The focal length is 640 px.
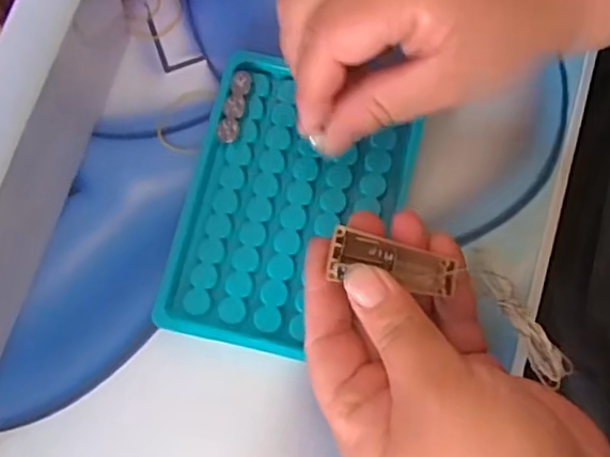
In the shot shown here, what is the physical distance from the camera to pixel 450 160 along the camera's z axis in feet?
0.957

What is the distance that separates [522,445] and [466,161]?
138 millimetres

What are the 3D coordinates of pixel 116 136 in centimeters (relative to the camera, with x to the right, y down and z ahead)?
(-8.8, -4.3, 30.2)

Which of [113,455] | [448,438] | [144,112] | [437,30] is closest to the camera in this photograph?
[448,438]

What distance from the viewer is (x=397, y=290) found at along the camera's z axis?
0.766 feet

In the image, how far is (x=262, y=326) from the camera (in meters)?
0.274

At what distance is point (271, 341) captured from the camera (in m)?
0.271

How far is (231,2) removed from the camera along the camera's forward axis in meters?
0.320

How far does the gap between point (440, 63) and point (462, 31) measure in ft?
0.043

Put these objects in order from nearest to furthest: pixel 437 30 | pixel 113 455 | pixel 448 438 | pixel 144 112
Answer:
1. pixel 448 438
2. pixel 437 30
3. pixel 113 455
4. pixel 144 112

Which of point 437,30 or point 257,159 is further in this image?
point 257,159

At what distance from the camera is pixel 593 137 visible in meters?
0.315

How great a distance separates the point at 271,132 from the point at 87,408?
0.476ft

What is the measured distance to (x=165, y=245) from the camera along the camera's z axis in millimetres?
291

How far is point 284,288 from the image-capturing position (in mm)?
278

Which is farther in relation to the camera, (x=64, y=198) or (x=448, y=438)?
(x=64, y=198)

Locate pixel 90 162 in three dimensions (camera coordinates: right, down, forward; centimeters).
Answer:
(-9.9, -3.0, 29.8)

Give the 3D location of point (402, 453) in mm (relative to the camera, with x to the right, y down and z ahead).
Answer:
(32, 73, 210)

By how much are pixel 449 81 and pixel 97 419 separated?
0.652ft

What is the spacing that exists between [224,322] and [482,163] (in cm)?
13.5

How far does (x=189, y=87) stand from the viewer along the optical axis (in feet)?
1.015

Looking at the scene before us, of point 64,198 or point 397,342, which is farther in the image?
point 64,198

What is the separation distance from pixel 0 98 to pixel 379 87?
130mm
